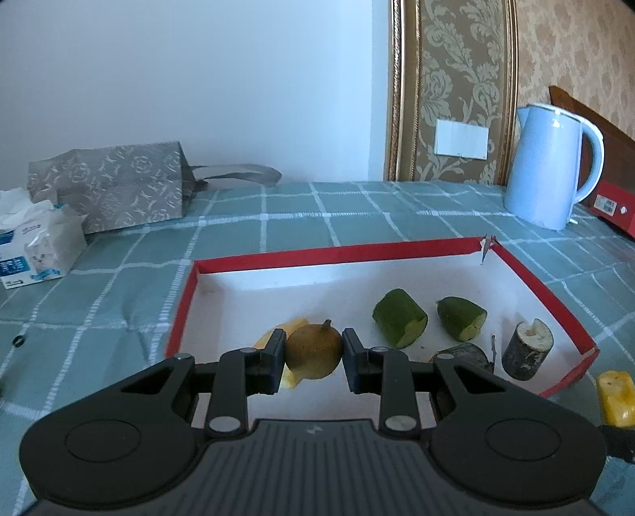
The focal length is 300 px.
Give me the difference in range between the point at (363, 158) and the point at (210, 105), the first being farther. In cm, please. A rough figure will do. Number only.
13
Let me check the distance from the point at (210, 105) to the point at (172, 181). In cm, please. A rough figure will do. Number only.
32
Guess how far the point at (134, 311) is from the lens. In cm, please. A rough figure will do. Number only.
24
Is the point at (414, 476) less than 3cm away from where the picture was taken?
No.
